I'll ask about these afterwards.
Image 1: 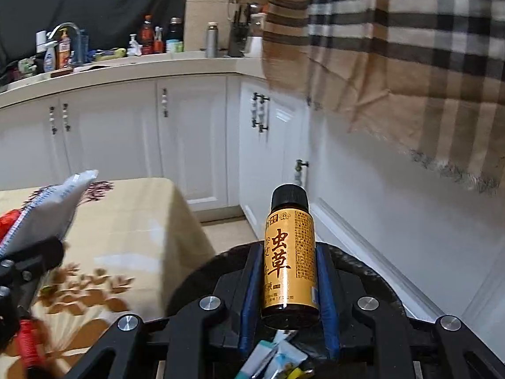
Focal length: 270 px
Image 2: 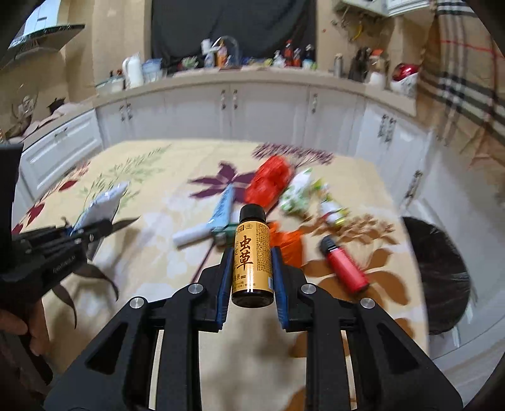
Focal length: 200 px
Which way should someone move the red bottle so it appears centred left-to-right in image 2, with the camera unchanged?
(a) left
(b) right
a
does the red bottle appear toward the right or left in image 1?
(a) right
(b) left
b
